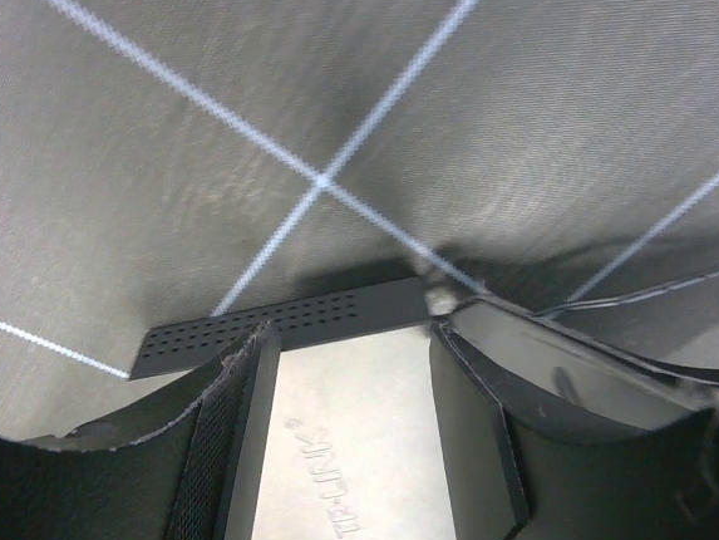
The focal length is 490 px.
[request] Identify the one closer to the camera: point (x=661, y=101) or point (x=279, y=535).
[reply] Point (x=661, y=101).
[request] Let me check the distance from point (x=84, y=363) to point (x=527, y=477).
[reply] 17 centimetres.
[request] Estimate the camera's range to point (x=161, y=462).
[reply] 6 centimetres.
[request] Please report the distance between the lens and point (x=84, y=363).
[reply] 18 centimetres.
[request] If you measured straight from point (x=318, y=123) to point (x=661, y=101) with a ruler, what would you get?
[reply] 10 centimetres.
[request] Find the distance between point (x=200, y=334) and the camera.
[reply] 17 centimetres.
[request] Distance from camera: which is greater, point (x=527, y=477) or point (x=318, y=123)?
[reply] Point (x=318, y=123).
